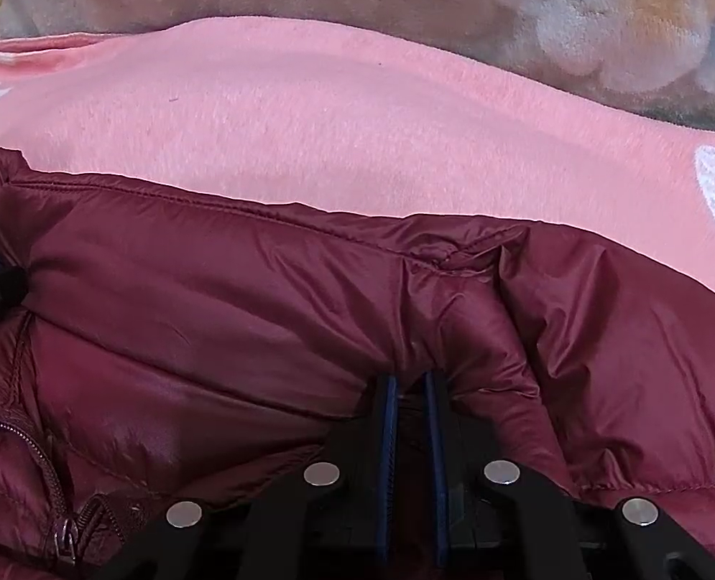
Operator: What is the direct line distance between the surface at 537,495 and the surface at 48,177?
Robot: Approximately 19.1 centimeters.
Operator: The surface at 478,194 and the surface at 515,97: which one is nearer to the camera?
Robot: The surface at 478,194.
Operator: What's the camera depth reading for the surface at 566,72?
Robot: Approximately 22.0 centimeters.
Operator: Checking: how far is the surface at 566,72 from the surface at 78,4?
Robot: Approximately 35.0 centimeters.
Operator: How much distance lies between the surface at 478,194 and the surface at 290,518, point to point?
Robot: Approximately 12.7 centimeters.
Operator: How far does the camera sit from the surface at 290,518?
Robot: Approximately 6.6 centimeters.
Operator: How far from the camera would you say the surface at 48,177 is?
Robot: Approximately 14.3 centimeters.
